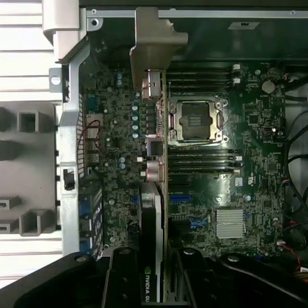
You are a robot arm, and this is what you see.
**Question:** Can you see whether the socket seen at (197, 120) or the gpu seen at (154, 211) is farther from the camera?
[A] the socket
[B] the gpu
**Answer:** A

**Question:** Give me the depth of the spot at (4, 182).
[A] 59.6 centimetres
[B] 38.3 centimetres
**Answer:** B

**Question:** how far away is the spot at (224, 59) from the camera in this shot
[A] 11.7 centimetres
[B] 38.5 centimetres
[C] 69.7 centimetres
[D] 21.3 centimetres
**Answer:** B

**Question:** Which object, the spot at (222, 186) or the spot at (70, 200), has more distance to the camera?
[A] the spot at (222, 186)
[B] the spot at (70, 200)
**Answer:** A

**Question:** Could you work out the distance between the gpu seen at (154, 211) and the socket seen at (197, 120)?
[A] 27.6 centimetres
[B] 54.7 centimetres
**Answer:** A

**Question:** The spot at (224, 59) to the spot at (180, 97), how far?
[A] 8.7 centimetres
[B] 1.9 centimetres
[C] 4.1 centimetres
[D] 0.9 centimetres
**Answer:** A

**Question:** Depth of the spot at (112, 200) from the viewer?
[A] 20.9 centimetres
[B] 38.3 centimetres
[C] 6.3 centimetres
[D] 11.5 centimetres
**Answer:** B

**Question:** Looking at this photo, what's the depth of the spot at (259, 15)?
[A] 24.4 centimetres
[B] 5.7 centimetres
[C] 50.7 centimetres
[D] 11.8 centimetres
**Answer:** A

